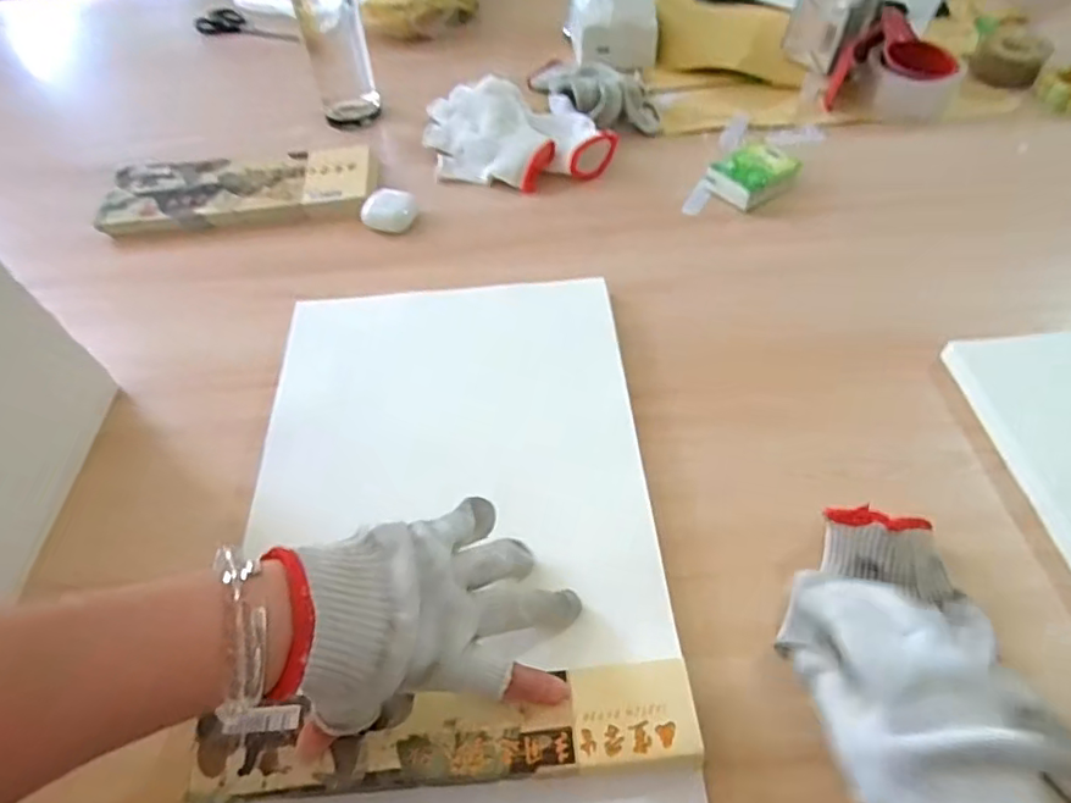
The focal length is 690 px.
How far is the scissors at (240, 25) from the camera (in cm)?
99.3
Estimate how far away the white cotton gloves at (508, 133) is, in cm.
73.5
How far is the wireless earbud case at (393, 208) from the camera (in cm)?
67.6
